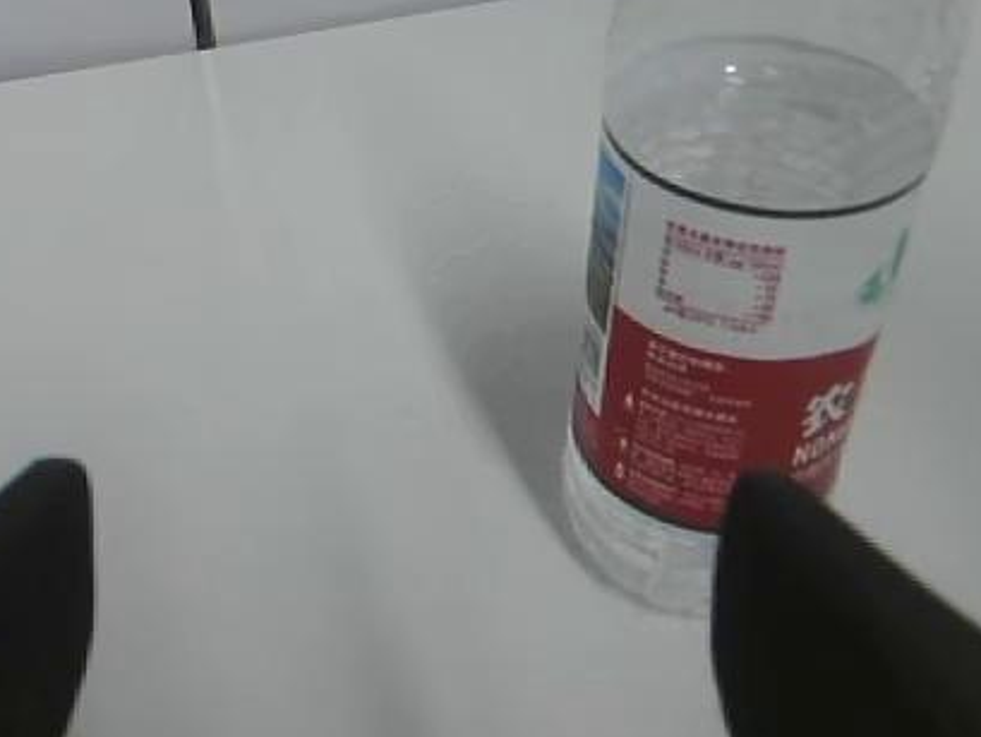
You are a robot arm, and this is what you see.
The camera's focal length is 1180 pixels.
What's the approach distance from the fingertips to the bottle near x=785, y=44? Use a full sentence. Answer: In the gripper's forward direction, the gap from the tips to the bottle near x=785, y=44 measures 9.6 centimeters.
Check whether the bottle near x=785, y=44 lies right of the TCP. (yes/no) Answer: Yes.
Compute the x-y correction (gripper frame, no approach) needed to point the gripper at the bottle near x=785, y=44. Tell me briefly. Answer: Shift 6.3 centimeters right and 2.7 centimeters up.
